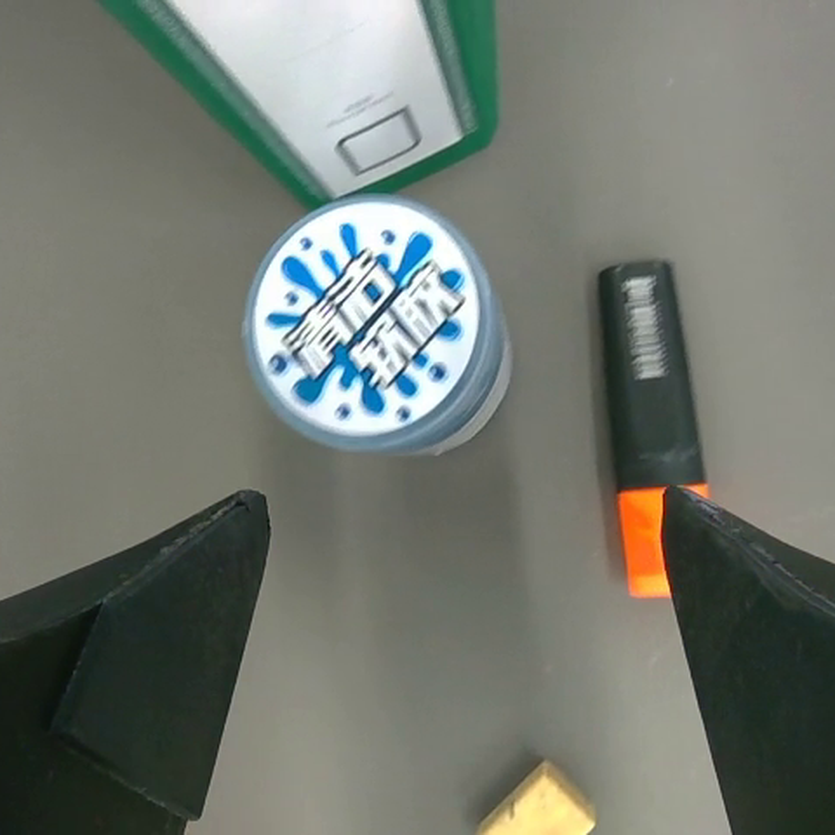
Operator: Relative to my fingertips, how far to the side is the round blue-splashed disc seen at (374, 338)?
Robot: 2.1 centimeters left
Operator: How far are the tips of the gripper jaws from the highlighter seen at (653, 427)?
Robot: 8.7 centimeters
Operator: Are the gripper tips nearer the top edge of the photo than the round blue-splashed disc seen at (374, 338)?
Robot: no
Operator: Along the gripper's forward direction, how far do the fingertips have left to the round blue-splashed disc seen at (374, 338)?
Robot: 4.2 centimeters
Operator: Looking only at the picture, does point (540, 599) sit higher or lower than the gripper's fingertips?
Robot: lower
